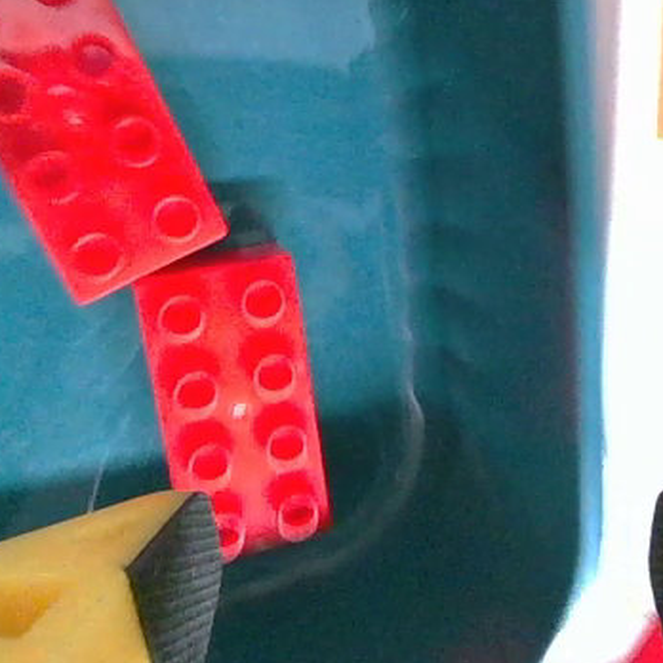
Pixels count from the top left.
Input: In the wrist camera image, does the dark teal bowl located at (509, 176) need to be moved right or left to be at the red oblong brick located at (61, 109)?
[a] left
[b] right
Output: [a]
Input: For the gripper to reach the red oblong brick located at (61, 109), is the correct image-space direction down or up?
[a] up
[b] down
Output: [a]
